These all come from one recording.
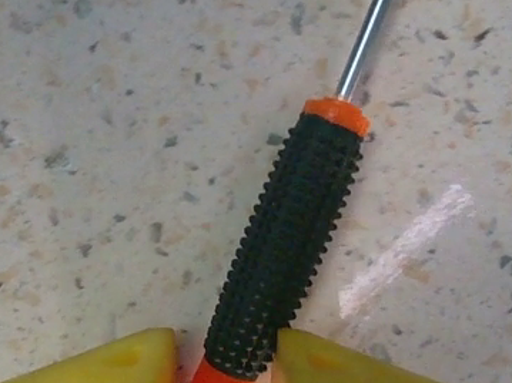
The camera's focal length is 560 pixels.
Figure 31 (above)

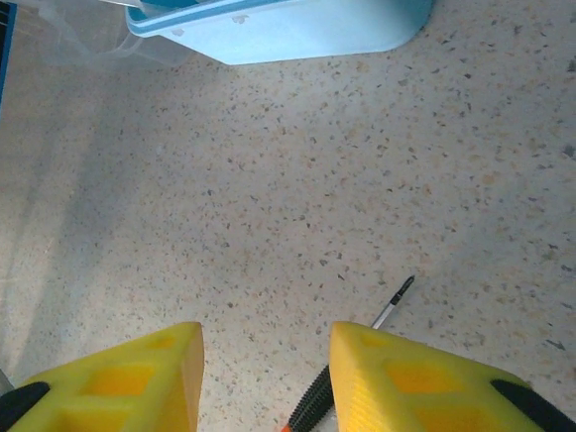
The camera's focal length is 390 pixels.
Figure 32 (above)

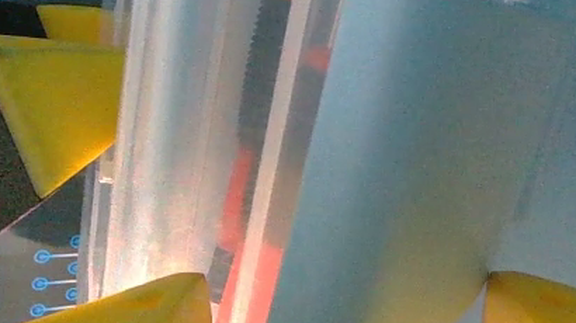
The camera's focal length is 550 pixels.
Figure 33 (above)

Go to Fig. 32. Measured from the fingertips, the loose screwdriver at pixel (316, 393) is 108 millimeters away.
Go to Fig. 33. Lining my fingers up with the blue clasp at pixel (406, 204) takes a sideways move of 8 millimeters right.
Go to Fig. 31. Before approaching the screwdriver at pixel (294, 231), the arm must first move 11 millimeters right and 23 millimeters up.
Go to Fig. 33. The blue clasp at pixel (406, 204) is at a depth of 76 millimeters.
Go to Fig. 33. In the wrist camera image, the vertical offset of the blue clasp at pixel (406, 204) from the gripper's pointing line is 25 millimeters up.
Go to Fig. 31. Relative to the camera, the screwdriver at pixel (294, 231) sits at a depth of 88 millimeters.
